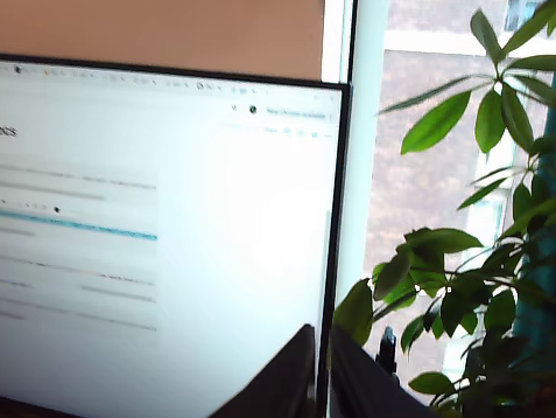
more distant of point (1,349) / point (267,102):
point (1,349)
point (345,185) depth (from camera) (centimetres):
38.3
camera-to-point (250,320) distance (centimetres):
41.7
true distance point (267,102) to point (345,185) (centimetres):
8.1
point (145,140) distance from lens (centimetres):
40.9
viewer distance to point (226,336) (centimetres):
42.7
